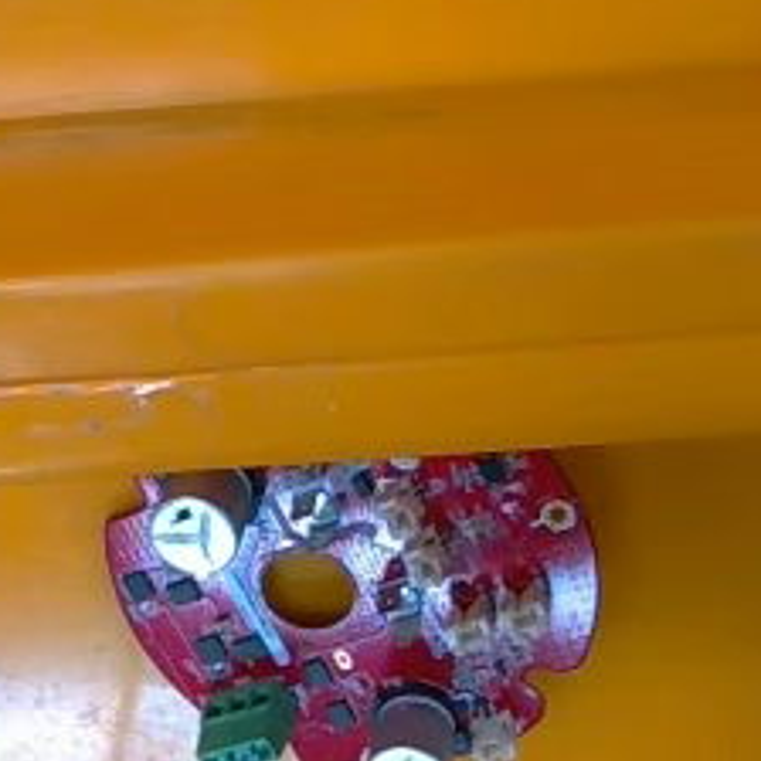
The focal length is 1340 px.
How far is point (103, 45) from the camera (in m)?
0.225
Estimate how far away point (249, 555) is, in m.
0.249
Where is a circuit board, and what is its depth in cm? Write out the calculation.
Pixel: (463, 589)
Endpoints: (138, 636), (595, 598)
Apparent size = sqrt((595 - 138)^2 + (636 - 598)^2) = 459 px
True size: about 8.8 cm
Depth = focal length * true size / apparent size = 1340 * 8.8 / 459 = 25.7 cm
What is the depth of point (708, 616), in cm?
26.1
